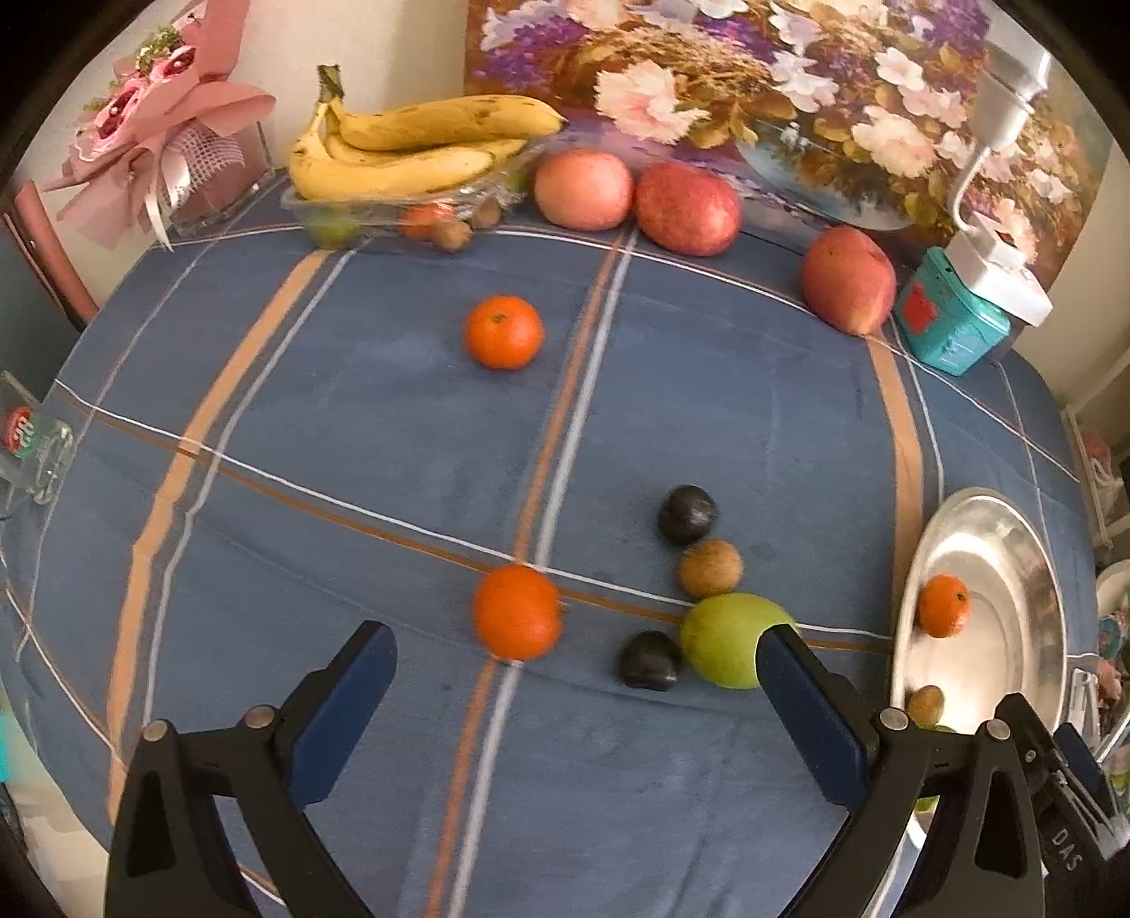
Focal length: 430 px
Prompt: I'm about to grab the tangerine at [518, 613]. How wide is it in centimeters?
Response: approx. 3.3 centimeters

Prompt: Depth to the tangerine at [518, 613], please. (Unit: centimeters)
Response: approx. 14.5 centimeters

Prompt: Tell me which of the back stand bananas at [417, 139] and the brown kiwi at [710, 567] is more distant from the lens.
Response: the back stand bananas

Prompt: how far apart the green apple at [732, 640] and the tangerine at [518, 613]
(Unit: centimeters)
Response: approx. 7.8 centimeters

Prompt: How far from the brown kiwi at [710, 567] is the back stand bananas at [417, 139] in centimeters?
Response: approx. 32.4 centimeters

